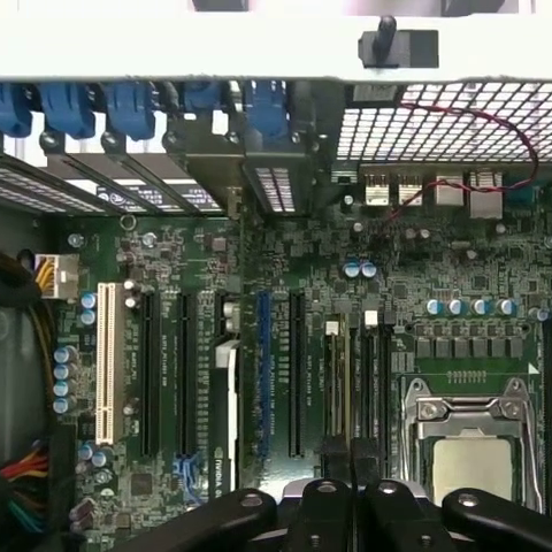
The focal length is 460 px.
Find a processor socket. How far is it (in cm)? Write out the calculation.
Position in the image: (470, 442)
Opposite edges: (400, 443), (535, 445)
Span in pixels = √((535 − 400)² + (445 − 443)²) = 135 px
Actual span ≈ 7.5 cm
Depth = focal length × actual span / span in pixels = 460 × 7.5 / 135 = 25.6 cm
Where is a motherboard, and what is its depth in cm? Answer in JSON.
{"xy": [470, 265], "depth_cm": 25.9}
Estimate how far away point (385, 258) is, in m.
0.259
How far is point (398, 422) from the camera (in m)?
0.255
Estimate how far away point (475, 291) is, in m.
0.259
